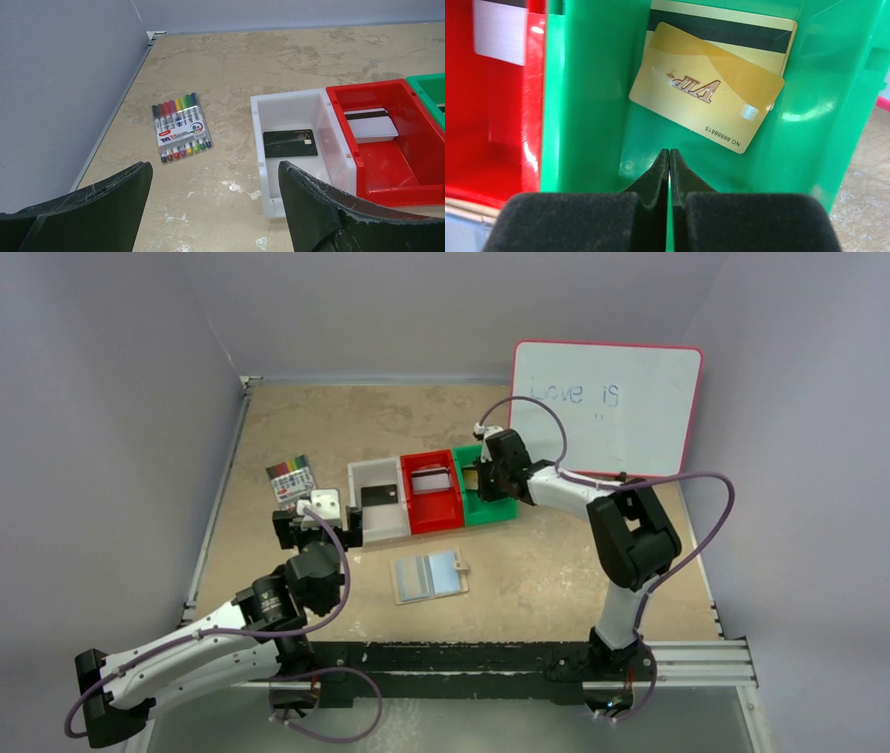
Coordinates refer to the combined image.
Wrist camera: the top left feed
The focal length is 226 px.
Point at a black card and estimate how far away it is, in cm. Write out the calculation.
Location: (290, 142)
Endpoints: (289, 130), (291, 157)
Apparent size = √((291 − 289)² + (157 − 130)²) = 27 px
Actual size ≈ 4.9 cm
Distance = focal length × actual size ÷ apparent size = 226 × 4.9 ÷ 27 = 41.0 cm
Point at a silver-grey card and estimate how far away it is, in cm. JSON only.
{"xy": [370, 126], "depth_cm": 36.8}
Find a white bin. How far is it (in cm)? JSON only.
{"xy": [258, 120], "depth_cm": 34.0}
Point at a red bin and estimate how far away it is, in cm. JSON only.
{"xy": [388, 178], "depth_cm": 33.5}
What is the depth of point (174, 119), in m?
0.45
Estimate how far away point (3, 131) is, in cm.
34.0
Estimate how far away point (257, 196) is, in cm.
35.2
